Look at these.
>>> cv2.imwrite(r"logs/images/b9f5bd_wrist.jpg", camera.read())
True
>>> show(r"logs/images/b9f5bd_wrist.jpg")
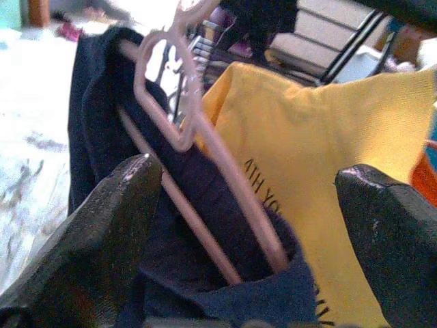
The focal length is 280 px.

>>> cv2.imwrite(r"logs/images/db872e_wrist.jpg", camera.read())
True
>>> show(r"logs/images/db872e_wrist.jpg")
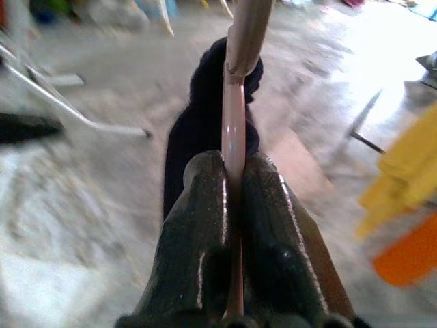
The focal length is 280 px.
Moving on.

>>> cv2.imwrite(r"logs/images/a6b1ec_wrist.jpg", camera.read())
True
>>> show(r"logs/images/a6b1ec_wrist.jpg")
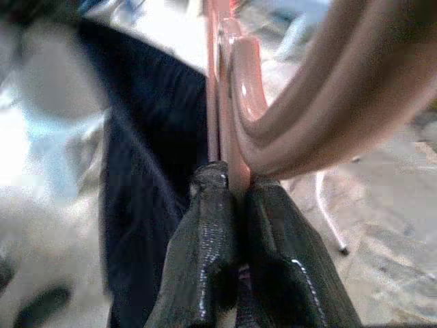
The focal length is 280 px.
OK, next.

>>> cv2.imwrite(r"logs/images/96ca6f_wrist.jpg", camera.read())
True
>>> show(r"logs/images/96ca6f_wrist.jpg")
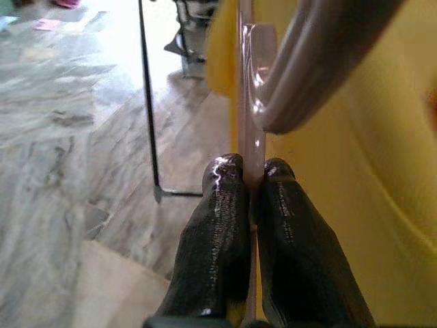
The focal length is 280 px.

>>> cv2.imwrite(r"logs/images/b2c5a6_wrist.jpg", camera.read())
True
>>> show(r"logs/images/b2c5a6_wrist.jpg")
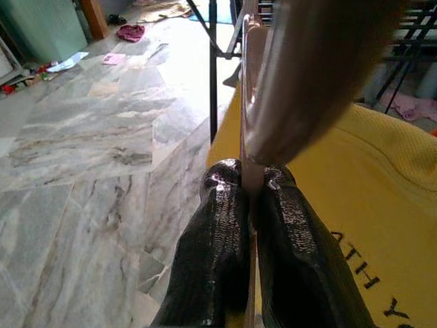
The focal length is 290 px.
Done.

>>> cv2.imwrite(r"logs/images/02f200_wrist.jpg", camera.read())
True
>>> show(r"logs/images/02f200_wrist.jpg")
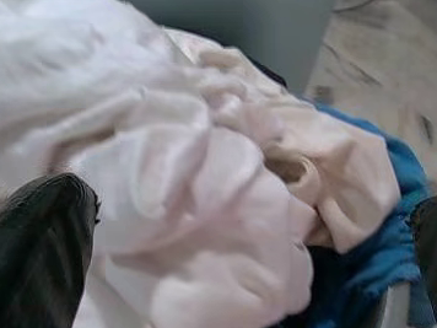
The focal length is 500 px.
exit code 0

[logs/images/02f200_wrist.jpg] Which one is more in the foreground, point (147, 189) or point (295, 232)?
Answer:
point (147, 189)
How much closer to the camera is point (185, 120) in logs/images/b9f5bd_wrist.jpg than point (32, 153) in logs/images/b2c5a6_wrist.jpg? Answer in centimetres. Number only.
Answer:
110.1
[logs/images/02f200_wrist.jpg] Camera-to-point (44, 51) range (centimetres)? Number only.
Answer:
21.4
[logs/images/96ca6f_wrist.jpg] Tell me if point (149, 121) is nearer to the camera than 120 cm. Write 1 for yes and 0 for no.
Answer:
1
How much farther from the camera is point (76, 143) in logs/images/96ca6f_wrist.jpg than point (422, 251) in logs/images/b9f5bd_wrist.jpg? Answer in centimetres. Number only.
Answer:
102.6
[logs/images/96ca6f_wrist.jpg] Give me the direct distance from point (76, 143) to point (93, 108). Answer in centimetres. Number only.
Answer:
20.9
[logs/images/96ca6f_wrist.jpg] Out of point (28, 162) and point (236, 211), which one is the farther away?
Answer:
point (28, 162)
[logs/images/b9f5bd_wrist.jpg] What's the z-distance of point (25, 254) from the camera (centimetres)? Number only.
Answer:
81.1
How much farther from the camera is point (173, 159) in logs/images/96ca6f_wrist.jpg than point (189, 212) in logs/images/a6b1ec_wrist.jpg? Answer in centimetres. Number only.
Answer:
97.8
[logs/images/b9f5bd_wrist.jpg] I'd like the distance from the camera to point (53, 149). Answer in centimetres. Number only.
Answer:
112.6
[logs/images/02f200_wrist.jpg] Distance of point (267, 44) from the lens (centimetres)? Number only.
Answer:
47.0
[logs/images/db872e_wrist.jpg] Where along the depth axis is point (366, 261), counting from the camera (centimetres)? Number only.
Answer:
88.9
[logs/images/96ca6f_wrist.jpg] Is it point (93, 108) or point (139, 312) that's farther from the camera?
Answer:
point (93, 108)
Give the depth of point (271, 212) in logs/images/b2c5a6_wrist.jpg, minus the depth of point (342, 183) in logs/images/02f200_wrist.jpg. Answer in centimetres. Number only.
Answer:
-17.9
